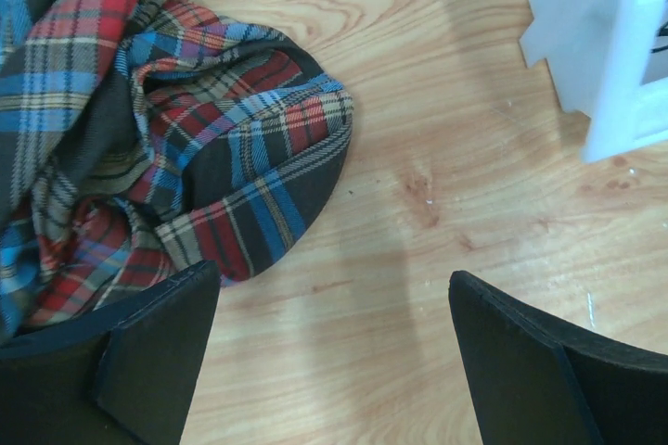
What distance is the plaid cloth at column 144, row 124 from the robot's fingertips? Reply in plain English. Around 100 mm to the plaid cloth at column 144, row 124.
